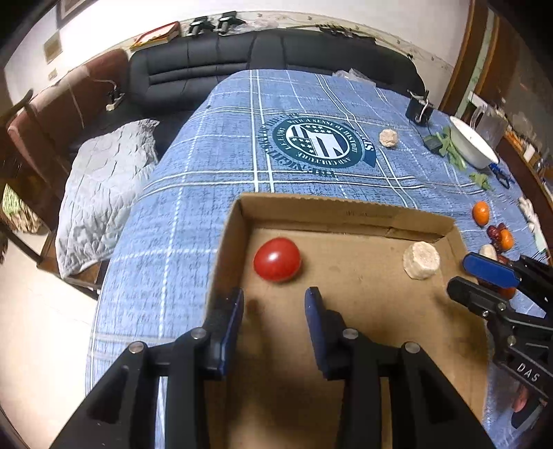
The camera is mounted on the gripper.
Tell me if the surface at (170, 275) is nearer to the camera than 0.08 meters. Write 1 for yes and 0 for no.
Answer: 0
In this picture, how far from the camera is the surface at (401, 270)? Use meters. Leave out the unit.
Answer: 0.155
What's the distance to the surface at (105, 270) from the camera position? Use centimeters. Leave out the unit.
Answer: 43.3
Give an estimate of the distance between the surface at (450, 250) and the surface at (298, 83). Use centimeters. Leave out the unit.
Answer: 40.8
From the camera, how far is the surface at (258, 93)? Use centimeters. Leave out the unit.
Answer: 31.3
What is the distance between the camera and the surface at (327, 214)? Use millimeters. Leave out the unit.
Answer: 153
